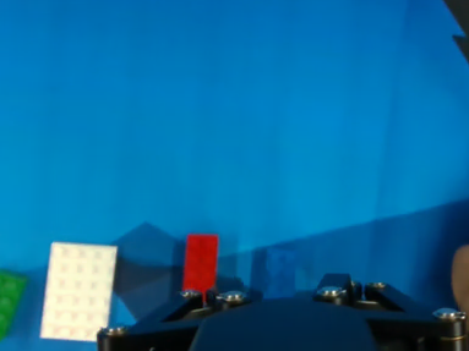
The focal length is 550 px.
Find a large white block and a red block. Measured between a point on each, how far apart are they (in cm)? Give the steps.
Large white block: at (78, 289), depth ≈ 28.2 cm
Red block: at (198, 263), depth ≈ 28.4 cm
Difference across the image ≈ 6.2 cm
Depth difference = 28.4 - 28.2 = 0.2 cm
Distance = √(difference across the image² + depth difference²) = √(6.2² + 0.2²) = 6.2 cm
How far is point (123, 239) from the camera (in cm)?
29.0
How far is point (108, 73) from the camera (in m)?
0.294
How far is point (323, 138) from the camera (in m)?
0.303
